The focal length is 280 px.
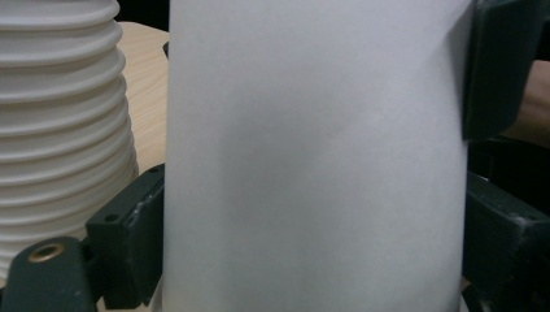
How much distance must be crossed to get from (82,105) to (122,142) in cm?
3.5

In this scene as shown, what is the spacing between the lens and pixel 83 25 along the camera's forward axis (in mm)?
105

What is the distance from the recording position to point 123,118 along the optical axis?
150 mm

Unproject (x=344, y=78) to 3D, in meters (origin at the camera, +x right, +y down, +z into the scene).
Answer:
(0.012, -0.014, 0.049)

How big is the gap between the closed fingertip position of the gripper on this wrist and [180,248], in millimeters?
60

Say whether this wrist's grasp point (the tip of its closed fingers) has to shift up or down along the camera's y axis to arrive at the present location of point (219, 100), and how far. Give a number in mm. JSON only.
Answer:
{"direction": "up", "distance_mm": 18}

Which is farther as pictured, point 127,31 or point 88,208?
point 127,31

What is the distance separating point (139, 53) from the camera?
18.15 inches

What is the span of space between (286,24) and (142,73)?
0.411 metres

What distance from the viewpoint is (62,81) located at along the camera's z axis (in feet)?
0.354

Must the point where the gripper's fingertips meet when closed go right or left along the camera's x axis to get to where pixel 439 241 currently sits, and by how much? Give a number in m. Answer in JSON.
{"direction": "right", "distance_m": 0.024}

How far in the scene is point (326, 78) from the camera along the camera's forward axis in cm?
5.0

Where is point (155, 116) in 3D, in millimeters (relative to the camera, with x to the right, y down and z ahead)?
(-133, -44, 311)

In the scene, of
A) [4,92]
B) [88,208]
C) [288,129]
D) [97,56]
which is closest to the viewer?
[288,129]

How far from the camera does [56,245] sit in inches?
2.38

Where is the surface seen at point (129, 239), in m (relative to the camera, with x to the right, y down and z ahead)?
(-0.032, 0.018, 0.061)

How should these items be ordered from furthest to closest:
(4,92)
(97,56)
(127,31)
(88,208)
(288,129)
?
(127,31)
(88,208)
(97,56)
(4,92)
(288,129)

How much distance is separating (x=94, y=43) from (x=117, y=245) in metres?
0.091

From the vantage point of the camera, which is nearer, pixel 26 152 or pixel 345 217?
pixel 345 217

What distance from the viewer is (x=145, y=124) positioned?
0.296 m

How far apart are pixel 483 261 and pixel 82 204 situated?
0.164 metres

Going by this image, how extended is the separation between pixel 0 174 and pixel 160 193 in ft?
0.299

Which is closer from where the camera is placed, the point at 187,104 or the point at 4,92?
the point at 187,104

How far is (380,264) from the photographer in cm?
5.3

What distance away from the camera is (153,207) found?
0.070 meters

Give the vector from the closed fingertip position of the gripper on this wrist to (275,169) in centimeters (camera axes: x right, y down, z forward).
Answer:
(-0.9, -0.5, -6.0)

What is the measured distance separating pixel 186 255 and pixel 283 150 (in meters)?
0.033
